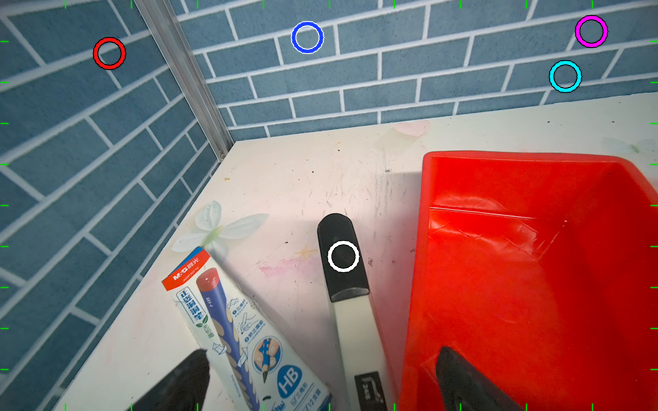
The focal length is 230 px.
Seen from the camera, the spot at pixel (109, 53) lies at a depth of 29.4 cm.
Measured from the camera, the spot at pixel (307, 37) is 34.8 cm away.
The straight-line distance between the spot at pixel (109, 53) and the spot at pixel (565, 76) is 62.4 cm.
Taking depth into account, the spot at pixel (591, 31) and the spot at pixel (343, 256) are 44.2 cm apart.
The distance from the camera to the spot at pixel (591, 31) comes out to 30.0 cm.
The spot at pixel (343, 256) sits 15.8 cm from the camera.
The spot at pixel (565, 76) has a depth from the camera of 33.4 cm.
